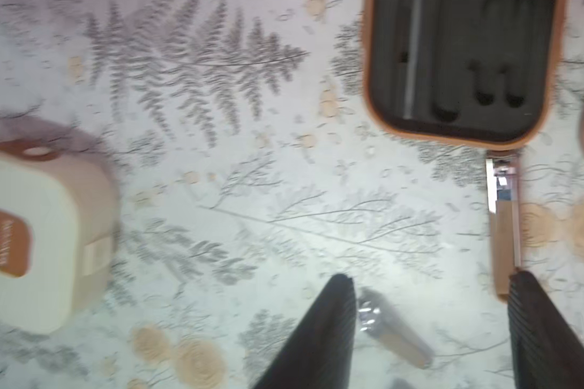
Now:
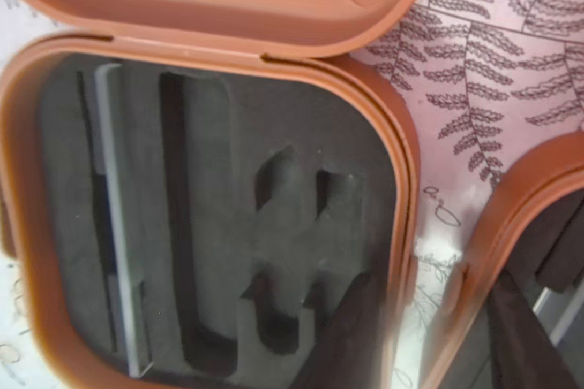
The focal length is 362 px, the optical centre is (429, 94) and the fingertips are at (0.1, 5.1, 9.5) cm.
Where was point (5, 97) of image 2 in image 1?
out of view
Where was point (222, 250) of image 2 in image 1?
[459, 45]
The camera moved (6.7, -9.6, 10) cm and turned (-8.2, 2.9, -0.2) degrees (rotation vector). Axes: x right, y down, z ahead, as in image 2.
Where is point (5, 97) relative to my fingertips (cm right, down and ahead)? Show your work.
In image 1: out of view, so can't triangulate
Estimated depth ≈ 8.2 cm
Right of the camera = (x - centre x) · depth / focal length = (5 - 429) · 8.2 / 362 = -9.6 cm
Down from the camera = (y - centre y) · depth / focal length = (97 - 94) · 8.2 / 362 = 0.1 cm
From the fingertips = (right, down, depth) - fingertips = (-9.6, 0.1, 8.2) - (0.1, 5.1, 9.5) = (-9.7, -5.0, -1.3) cm
Between the fingers? no
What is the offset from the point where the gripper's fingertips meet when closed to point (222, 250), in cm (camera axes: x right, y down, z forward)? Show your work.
In image 1: (459, 45)
Lens distortion: small
Without the rotation = (459, 45) rotated by (8.2, -2.9, 0.2) degrees = (441, -9)
Parallax in y = -9 - 250 = -259 px
Pixels from centre = -9 - 94 = -103 px
Depth = (focal length · move down - pixels from centre · move ahead) / parallax = (362 · (-9.6) - (-103) · 10) / (-259) = (-3475.2 - (-1030)) / (-259) = -2445.2 / (-259) = 9.4 cm
Right of the camera ≈ -5.4 cm
Down from the camera ≈ 3.8 cm
From the fingertips = (right, down, depth) - fingertips = (-5.4, 3.8, 9.4) - (0.1, 5.1, 9.5) = (-5.5, -1.3, -0.1) cm
Between the fingers? no
